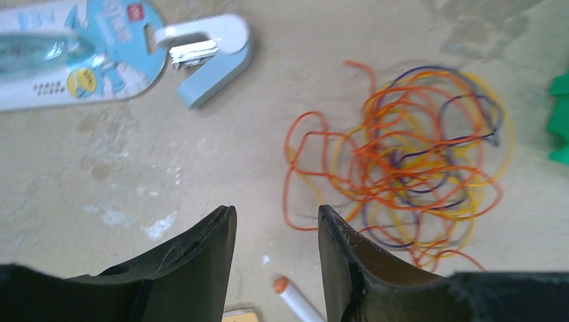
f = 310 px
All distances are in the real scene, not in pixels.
How far are pixel (395, 116) and pixel (115, 272) from each other? -> 213 mm
For this image, determine the depth of pixel (201, 6). -> 231 mm
Work out how far pixel (381, 62) is from the camera's viewpoint. -> 231 mm
How far does the camera sit from pixel (115, 272)? -> 69 mm
Give me the depth of pixel (395, 116). -> 233 mm
At what distance from the camera does pixel (337, 302) appear? -> 90 mm
